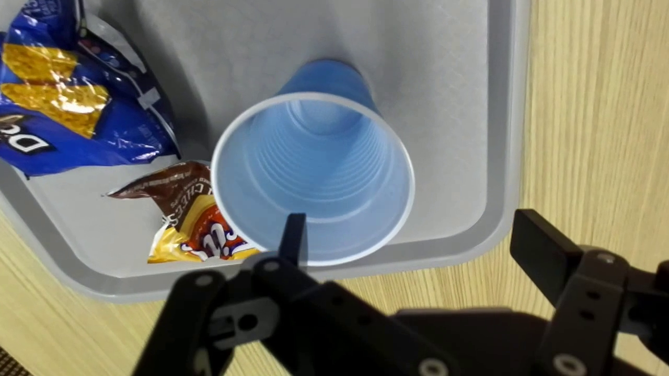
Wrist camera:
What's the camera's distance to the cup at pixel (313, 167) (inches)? 9.7 in
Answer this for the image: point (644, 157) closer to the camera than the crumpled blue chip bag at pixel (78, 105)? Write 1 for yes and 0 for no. 0
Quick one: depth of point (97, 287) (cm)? 36.4 cm
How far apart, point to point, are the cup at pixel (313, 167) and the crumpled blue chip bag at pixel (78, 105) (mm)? 143 mm
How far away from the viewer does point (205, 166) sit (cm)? 25.2 cm
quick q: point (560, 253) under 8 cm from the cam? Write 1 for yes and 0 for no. 0
